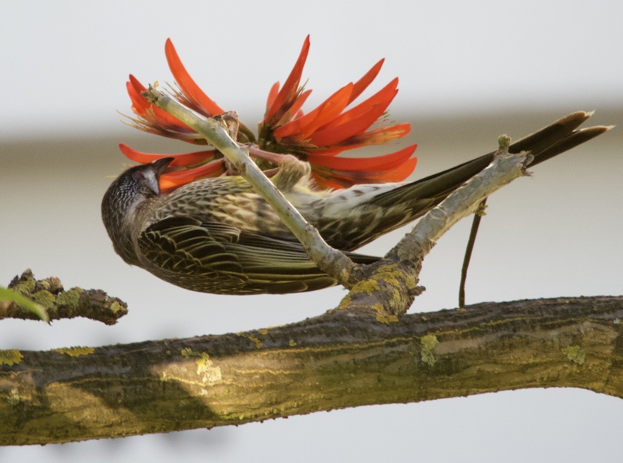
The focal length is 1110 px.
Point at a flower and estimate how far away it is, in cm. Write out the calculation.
Location: (284, 128)
Edge pixels: (132, 120), (416, 145)
Size in the image = √((416 − 132)² + (145 − 120)²) = 285 px
Actual size ≈ 18.7 cm
Depth = focal length × actual size ÷ size in the image = 1110 × 18.7 ÷ 285 = 72.8 cm
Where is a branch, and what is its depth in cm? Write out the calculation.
Location: (413, 248)
Edge pixels: (361, 309), (522, 152)
Size in the image = √((522 − 361)² + (309 − 152)²) = 225 px
Actual size ≈ 13.6 cm
Depth = focal length × actual size ÷ size in the image = 1110 × 13.6 ÷ 225 = 67.1 cm
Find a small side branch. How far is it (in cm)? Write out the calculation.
Location: (262, 186)
Edge pixels: (150, 86), (350, 285)
Size in the image = √((350 − 150)² + (285 − 86)²) = 282 px
Actual size ≈ 15.8 cm
Depth = focal length × actual size ÷ size in the image = 1110 × 15.8 ÷ 282 = 62.2 cm
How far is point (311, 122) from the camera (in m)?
0.712
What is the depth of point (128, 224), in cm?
91.9
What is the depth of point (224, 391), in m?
0.576
